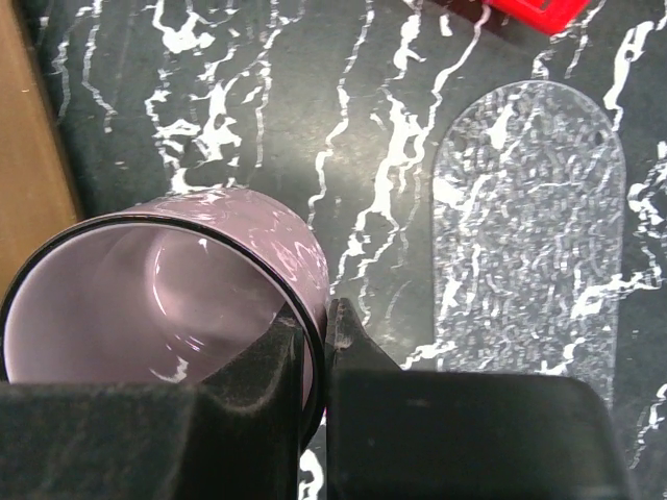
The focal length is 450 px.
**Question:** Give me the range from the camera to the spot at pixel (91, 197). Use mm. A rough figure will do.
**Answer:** The distance between the camera and the spot at pixel (91, 197) comes out to 245 millimeters.

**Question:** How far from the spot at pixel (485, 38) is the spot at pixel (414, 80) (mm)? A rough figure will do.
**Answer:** As the crow flies, the spot at pixel (414, 80) to the spot at pixel (485, 38) is 46 millimeters.

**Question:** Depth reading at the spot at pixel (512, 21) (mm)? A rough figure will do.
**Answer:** From the lens, the spot at pixel (512, 21) is about 249 millimeters away.

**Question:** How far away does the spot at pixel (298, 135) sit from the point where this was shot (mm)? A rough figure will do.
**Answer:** The estimated depth of the spot at pixel (298, 135) from the camera is 250 millimeters.

